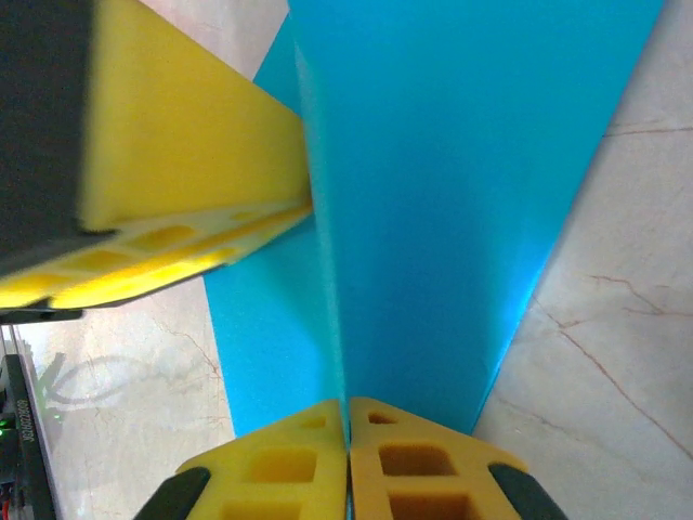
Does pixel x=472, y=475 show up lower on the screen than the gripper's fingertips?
Yep.
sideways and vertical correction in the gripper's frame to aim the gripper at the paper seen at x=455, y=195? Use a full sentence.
The sideways and vertical offset from the gripper's axis to the paper seen at x=455, y=195 is 0.023 metres to the right and 0.045 metres up.
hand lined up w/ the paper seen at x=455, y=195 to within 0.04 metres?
Nope
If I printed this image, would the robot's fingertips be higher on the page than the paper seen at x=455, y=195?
Nope.
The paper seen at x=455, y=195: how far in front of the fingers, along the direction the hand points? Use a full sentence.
Counting only the direction the gripper points, the paper seen at x=455, y=195 is ahead of the jaw tips by 0.020 metres.
